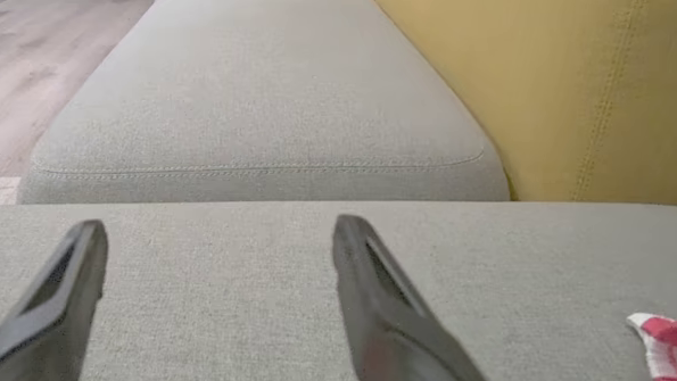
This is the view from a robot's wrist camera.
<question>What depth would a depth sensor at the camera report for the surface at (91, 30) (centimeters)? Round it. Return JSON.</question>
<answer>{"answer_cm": 244}</answer>
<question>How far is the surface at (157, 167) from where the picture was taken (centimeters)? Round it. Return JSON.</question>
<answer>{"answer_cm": 58}</answer>
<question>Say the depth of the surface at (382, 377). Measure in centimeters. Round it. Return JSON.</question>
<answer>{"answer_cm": 8}</answer>
